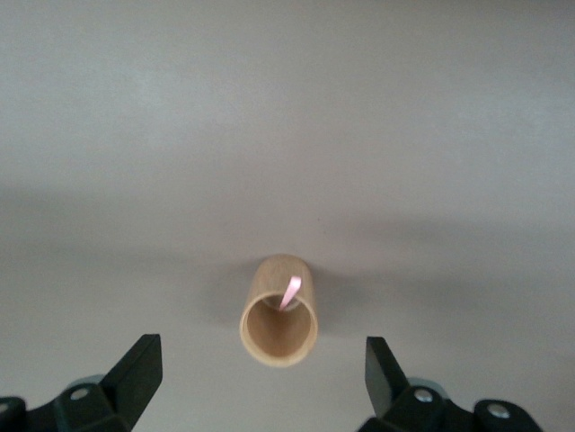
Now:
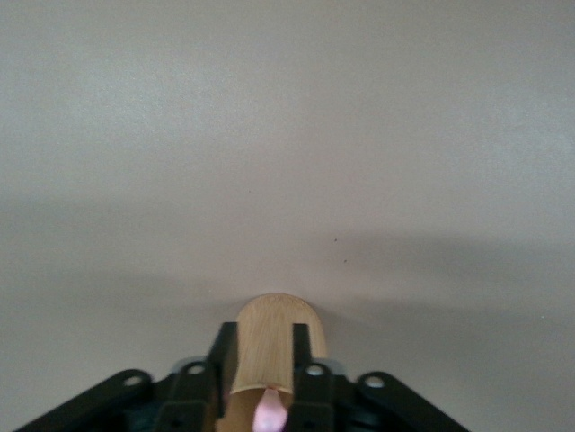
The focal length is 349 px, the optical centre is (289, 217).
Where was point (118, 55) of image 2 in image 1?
[178, 105]
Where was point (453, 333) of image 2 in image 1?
[393, 276]
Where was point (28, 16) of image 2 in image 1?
[121, 82]
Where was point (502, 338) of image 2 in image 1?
[424, 279]
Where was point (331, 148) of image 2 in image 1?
[314, 162]
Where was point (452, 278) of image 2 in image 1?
[392, 242]
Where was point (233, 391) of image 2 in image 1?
[264, 295]
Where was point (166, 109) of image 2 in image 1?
[210, 139]
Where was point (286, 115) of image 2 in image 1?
[285, 142]
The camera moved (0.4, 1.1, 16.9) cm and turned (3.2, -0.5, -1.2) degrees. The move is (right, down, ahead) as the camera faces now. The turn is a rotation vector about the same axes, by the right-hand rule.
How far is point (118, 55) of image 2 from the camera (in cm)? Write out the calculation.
Match in image 1: (178, 105)
Lens distortion: small
With the camera's turn undone = (178, 105) rotated by (-3.2, 0.5, 1.2) degrees = (185, 124)
Disparity in y = 124 - 55 = 69 px
Pixels from centre = 124 - 217 = -93 px
Depth = (focal length × move down - pixels from centre × move ahead) / disparity = (349 × 1.1 - (-93) × 16.9) / 69 = (383.9 - (-1571.7)) / 69 = 1955.6 / 69 = 28.3 cm
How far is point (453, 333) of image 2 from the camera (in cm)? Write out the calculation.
Match in image 1: (393, 276)
Lens distortion: small
With the camera's turn undone = (393, 276) rotated by (-3.2, 0.5, 1.2) degrees = (396, 299)
Disparity in x = 396 - 453 = -57 px
Pixels from centre = 396 - 289 = 107 px
Depth = (focal length × move right - pixels from centre × move ahead) / disparity = (349 × 0.4 - 107 × 16.9) / (-57) = (139.6 - 1808.3) / (-57) = -1668.7 / (-57) = 29.3 cm
